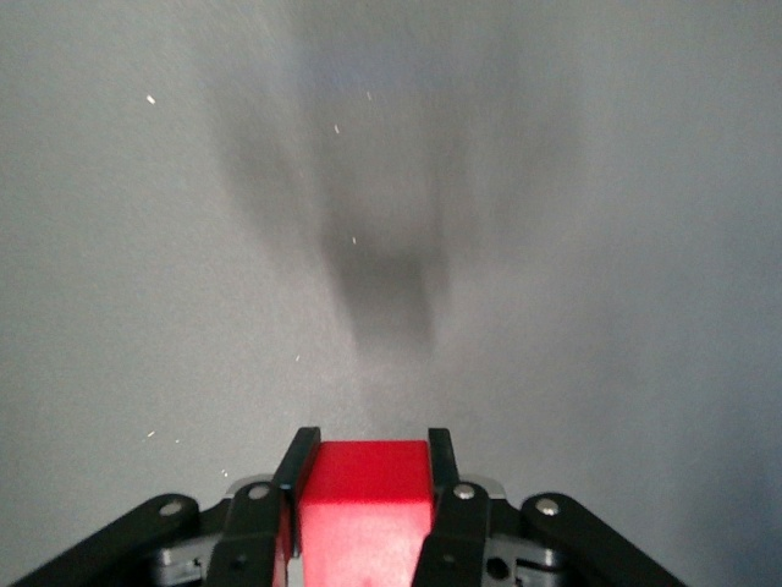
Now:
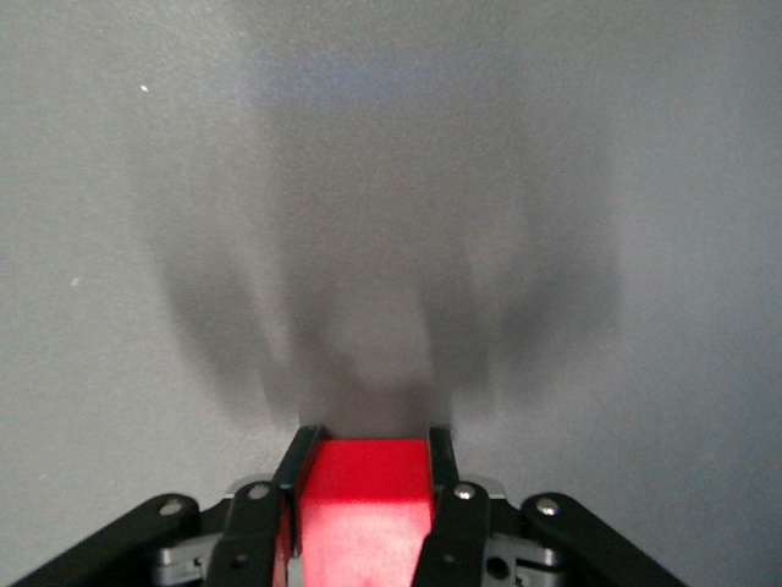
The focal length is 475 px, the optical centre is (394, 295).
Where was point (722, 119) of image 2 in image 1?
[721, 257]
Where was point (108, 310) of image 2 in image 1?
[313, 376]
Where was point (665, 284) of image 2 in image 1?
[674, 358]
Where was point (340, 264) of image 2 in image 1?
[466, 348]
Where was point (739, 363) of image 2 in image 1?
[717, 407]
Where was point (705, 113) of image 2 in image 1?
[710, 253]
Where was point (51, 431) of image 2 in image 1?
[269, 450]
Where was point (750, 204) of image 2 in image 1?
[734, 309]
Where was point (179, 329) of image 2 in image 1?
[358, 388]
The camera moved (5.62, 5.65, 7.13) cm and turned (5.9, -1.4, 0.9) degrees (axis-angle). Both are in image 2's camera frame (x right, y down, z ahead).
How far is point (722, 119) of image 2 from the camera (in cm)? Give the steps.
In image 1: (721, 257)
Lens distortion: small
Without the rotation = (721, 257) rotated by (-5.9, 1.4, -0.9) degrees = (737, 300)
Shift in y = 300 − 119 = 181 px
Pixels from centre = 300 − 295 = 5 px
Depth = (focal length × move down − pixels from centre × move ahead) ÷ shift = (475 × 5.65 − 5 × 7.13) ÷ 181 = (2683.75 − 35.65) ÷ 181 = 2648.1 ÷ 181 = 14.6 cm
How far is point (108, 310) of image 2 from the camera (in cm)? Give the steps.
In image 1: (313, 376)
Lens distortion: small
Without the rotation = (313, 376) rotated by (-5.9, 1.4, -0.9) degrees = (325, 428)
Shift in x = 325 − 108 = 217 px
Pixels from centre = 325 − 394 = -69 px
Depth = (focal length × move right − pixels from centre × move ahead) ÷ shift = (475 × 5.62 − (-69) × 7.13) ÷ 217 = (2669.5 − (-491.97)) ÷ 217 = 3161.47 ÷ 217 = 14.6 cm
